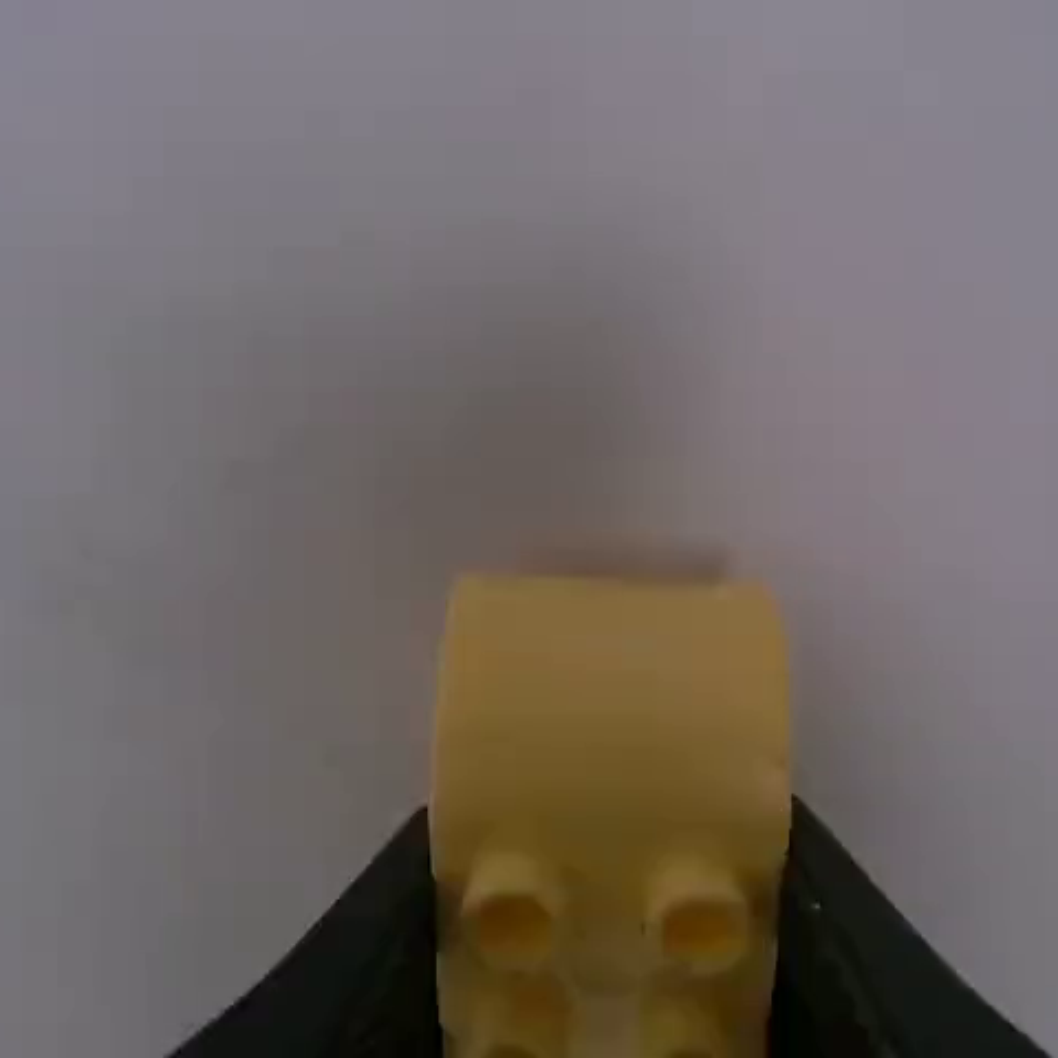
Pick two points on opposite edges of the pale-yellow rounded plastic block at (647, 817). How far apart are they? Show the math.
True size ≈ 3.2 cm
Edge pixels: (430, 817), (787, 817)
Size in pixels = 787 - 430 = 357 px
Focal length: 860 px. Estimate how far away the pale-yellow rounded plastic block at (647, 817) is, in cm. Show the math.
Depth = focal length * true size / size in pixels = 860 * 3.2 / 357 = 7.7 cm
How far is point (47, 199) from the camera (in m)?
0.090
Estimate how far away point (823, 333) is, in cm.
9.8
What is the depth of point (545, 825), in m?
0.078
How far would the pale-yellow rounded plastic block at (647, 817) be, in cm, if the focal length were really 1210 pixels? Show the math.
Depth = focal length * true size / size in pixels = 1210 * 3.2 / 357 = 10.8 cm
